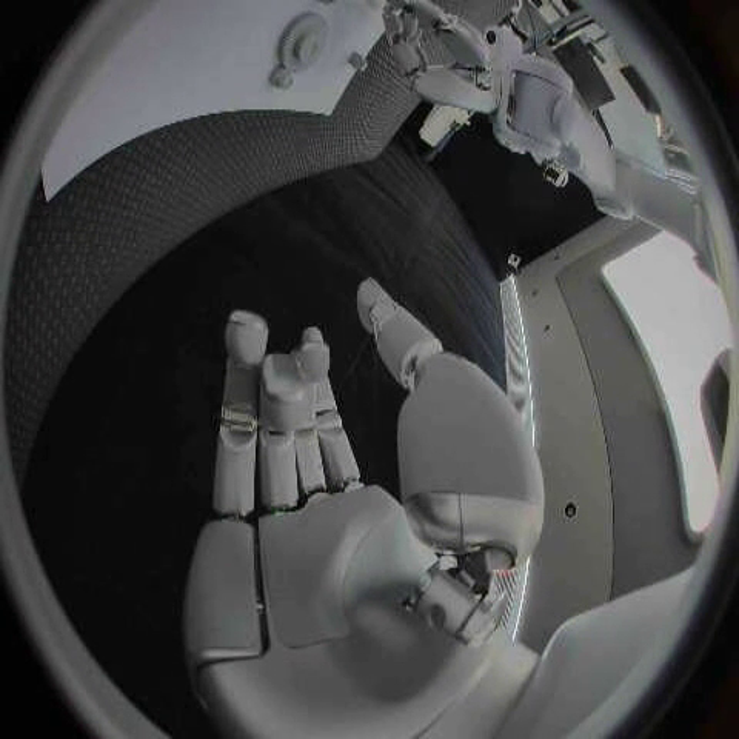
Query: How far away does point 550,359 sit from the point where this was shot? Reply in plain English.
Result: Roughly 147 cm.
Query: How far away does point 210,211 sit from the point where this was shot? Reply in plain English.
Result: Roughly 22 cm.
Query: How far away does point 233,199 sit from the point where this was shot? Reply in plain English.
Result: Roughly 24 cm.
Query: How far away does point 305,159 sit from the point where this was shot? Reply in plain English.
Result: Roughly 32 cm.
